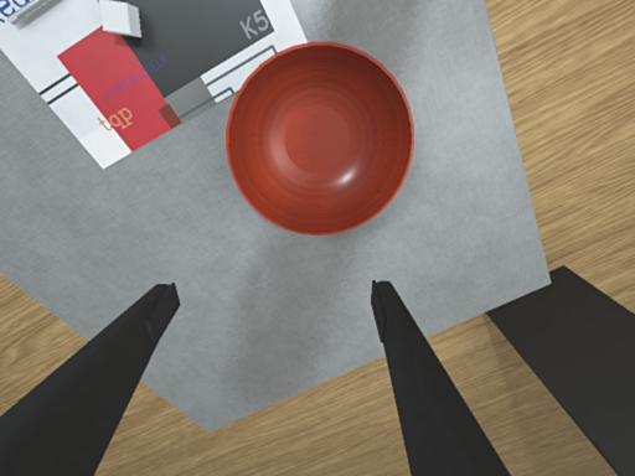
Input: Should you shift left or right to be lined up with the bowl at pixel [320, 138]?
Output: Right, judging by the image.
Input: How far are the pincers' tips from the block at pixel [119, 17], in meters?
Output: About 0.346 m straight-line.
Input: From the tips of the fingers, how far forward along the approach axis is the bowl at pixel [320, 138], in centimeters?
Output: Around 31.2 cm to go.
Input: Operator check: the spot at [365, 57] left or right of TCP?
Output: I'm going with right.
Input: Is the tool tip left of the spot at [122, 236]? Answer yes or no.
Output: No
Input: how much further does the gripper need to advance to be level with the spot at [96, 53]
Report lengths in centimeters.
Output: Something like 30.1 cm.
